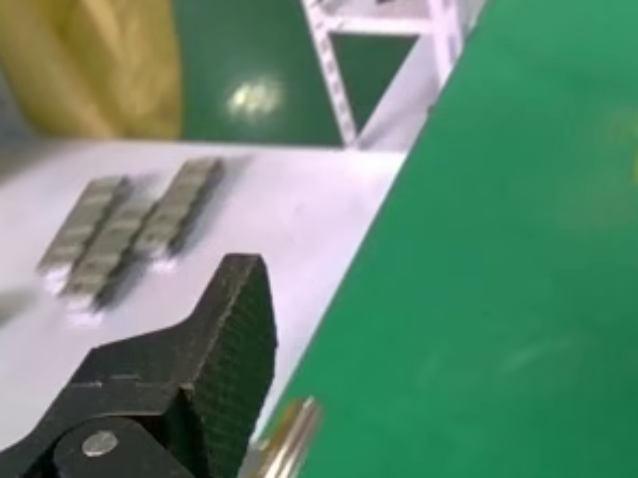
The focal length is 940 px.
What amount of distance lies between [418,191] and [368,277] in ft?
0.260

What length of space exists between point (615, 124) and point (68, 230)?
46.4 cm

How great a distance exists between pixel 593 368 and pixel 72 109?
67.5 cm

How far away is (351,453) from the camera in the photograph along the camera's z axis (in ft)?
1.442

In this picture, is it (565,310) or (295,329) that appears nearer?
(565,310)

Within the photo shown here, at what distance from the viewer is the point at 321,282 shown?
726 millimetres

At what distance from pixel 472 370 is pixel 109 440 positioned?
14.24 inches

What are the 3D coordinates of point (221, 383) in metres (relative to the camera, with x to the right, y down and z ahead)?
(-0.013, 0.020, 0.135)

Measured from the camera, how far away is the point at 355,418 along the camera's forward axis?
454 millimetres

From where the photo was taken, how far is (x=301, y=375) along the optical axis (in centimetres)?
48.4

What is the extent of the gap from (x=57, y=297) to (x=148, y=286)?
0.238ft

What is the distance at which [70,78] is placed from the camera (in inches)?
37.84

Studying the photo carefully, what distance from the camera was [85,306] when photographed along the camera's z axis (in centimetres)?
75.6

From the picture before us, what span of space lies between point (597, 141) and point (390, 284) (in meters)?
0.174

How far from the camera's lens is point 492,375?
454mm

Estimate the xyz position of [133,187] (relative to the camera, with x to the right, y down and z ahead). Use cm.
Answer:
(-15.8, -4.6, 87.6)

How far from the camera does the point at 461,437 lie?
43.0 cm

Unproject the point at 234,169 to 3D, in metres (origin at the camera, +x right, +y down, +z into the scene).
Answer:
(-0.070, -0.062, 0.870)

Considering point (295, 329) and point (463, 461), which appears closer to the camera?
point (463, 461)

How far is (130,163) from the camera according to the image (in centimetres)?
92.2
